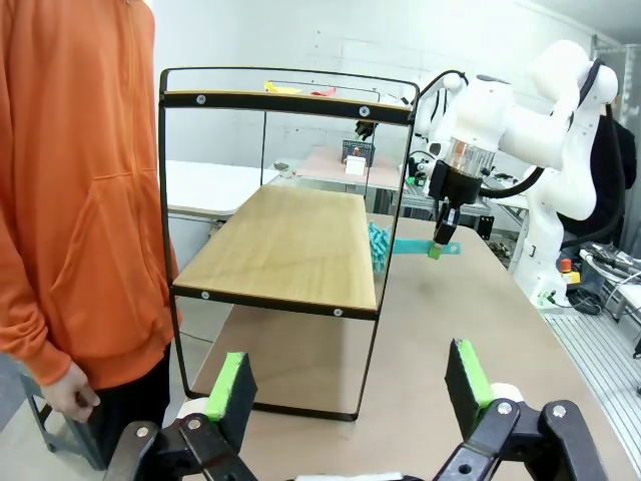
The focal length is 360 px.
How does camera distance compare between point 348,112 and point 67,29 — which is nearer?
point 348,112

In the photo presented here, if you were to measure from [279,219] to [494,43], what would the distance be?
3638 millimetres

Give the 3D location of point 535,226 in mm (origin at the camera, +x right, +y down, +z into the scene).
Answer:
(581, -89, 900)

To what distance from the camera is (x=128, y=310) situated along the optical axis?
19.14 inches

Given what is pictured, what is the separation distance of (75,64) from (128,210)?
8.89 inches

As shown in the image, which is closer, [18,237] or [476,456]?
[476,456]

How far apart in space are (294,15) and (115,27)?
3235 mm

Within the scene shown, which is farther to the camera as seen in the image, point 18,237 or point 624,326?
point 624,326

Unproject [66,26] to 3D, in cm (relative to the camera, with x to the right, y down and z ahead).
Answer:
(-31.8, -28.2, 28.8)

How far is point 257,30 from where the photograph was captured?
9.797 ft

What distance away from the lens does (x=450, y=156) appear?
1.879 ft

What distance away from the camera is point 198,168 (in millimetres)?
1437

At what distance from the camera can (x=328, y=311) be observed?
1.087 ft

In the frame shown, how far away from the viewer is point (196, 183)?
1.213m

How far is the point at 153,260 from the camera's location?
0.571m

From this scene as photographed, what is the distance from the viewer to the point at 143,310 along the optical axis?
52.2 cm

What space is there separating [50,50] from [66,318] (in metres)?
0.355

